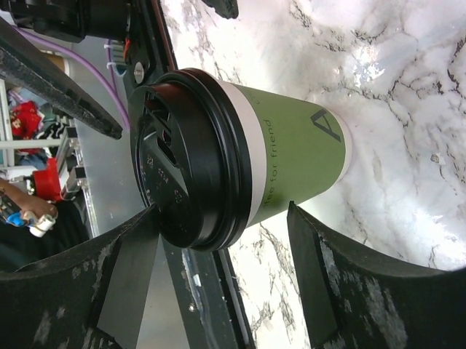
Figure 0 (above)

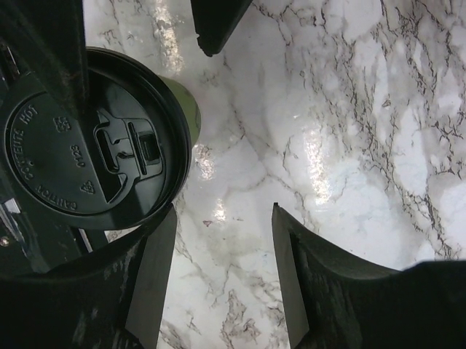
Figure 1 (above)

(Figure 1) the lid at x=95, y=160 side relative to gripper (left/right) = left
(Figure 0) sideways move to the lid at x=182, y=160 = left by 1.4 cm
